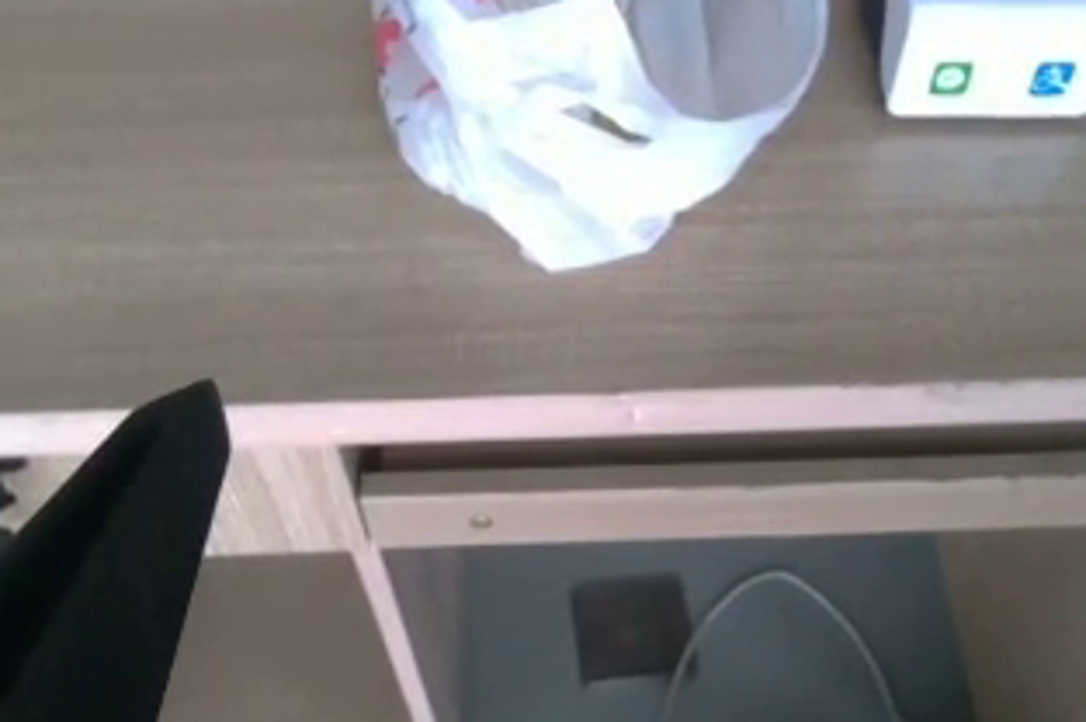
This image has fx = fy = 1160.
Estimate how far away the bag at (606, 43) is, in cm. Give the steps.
Real size ≈ 19.4 cm
Edge pixels: (376, 43), (824, 43)
Size in the image = 824 - 376 = 448 px
Depth = focal length * real size / size in the image = 1160 * 19.4 / 448 = 50.2 cm
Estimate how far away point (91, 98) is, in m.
0.53
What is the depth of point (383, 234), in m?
0.48
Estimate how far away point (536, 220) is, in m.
0.45
